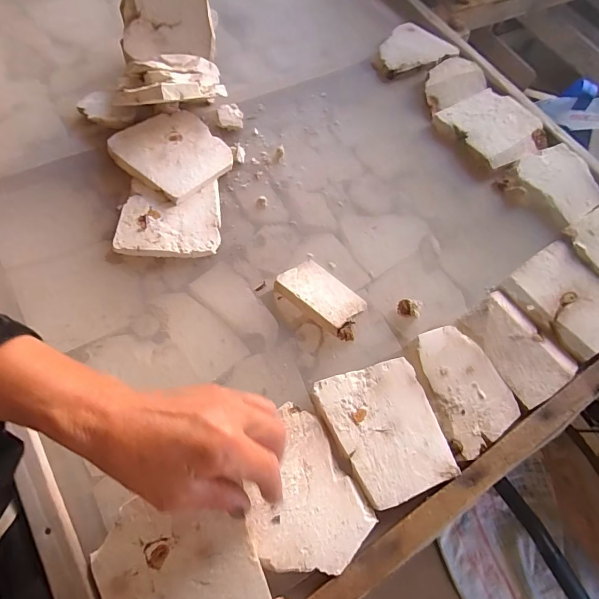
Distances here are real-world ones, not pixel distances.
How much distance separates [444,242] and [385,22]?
33.6 cm

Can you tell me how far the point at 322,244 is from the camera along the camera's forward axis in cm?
47.0

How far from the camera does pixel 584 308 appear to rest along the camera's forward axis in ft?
1.274

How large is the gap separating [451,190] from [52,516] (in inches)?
19.95

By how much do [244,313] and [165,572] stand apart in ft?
0.753

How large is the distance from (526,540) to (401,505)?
1028 mm

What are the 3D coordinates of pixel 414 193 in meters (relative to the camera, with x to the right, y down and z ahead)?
(0.148, -0.136, 0.502)

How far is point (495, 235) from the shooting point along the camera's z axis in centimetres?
45.4

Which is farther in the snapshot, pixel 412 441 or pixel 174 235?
pixel 174 235

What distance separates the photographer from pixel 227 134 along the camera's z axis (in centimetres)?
46.5

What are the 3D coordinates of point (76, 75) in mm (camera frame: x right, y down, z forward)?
(-308, -309, 539)

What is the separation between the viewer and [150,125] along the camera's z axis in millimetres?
438

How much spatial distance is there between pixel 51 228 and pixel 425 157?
44.7cm

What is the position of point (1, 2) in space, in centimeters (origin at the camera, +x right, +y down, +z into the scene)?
(-44.6, -44.3, 58.5)

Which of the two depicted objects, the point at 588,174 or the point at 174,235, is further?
the point at 588,174

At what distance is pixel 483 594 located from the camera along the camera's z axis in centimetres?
100.2

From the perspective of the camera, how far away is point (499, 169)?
0.467 metres

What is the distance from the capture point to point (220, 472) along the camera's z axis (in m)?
0.221

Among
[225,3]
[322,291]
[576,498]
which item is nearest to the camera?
[322,291]

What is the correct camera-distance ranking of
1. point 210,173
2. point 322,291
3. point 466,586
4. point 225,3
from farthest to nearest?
point 466,586, point 225,3, point 210,173, point 322,291

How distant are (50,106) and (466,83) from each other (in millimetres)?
536

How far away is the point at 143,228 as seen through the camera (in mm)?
387

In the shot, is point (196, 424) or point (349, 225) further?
point (349, 225)
